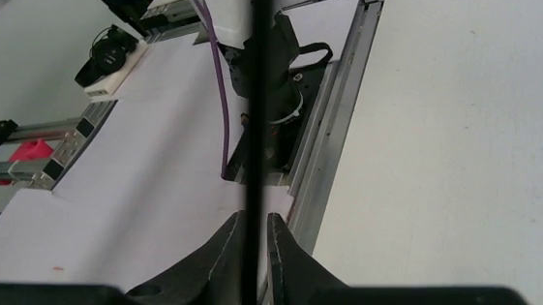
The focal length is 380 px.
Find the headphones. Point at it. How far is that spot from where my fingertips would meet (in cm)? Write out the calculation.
Where the fingertips would meet: pixel (256, 221), depth ≈ 14.9 cm
Headphones: pixel (109, 51), depth ≈ 83.3 cm
Ahead = object depth - fingertip depth = 83.3 - 14.9 = 68.4 cm
Right of the fingertips ≈ -35.3 cm
Down from the fingertips ≈ -29.8 cm
Distance = √(ahead² + right² + down²) = √(68.4² + (-35.3)² + (-29.8)²) = 82.5 cm
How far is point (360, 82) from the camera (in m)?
0.534
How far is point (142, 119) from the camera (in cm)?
73.0
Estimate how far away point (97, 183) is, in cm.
65.4
